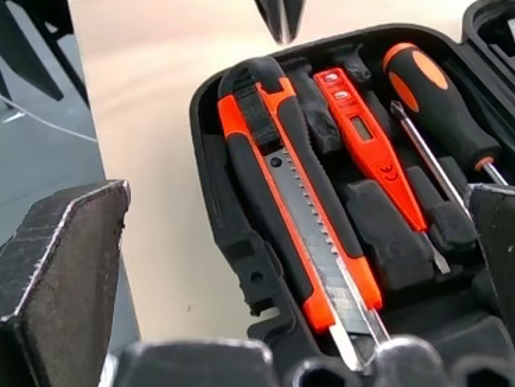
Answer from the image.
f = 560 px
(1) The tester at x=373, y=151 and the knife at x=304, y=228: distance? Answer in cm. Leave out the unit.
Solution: 5.3
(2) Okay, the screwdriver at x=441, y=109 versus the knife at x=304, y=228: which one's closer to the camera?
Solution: knife
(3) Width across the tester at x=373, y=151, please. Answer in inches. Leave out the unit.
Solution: 0.7
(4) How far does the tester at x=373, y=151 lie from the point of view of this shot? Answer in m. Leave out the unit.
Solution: 0.247
